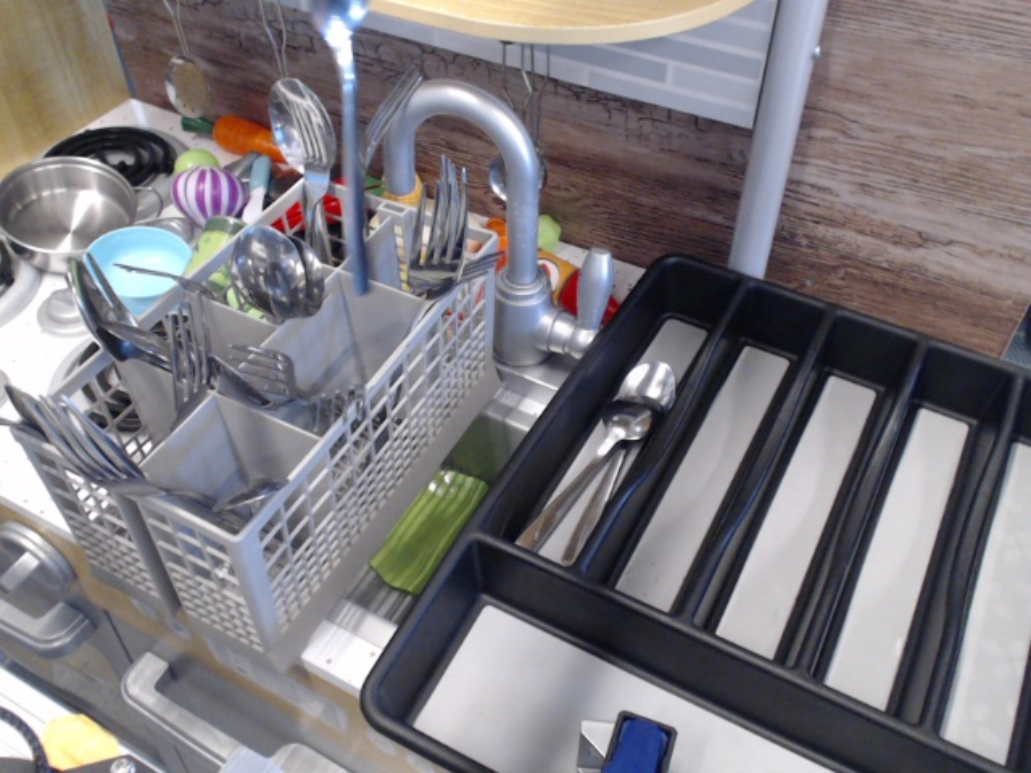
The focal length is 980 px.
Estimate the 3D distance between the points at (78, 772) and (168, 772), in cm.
2.5
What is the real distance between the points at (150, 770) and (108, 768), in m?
0.012
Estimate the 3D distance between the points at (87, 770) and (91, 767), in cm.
0.1
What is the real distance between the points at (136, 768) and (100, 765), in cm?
1.0
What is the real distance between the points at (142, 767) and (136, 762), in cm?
0.3
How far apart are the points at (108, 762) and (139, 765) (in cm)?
0.9
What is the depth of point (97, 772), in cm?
27.4
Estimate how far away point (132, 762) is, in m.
0.276
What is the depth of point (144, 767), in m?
0.275
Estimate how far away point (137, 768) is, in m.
0.275
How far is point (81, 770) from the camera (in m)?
0.275
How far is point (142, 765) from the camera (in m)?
0.276
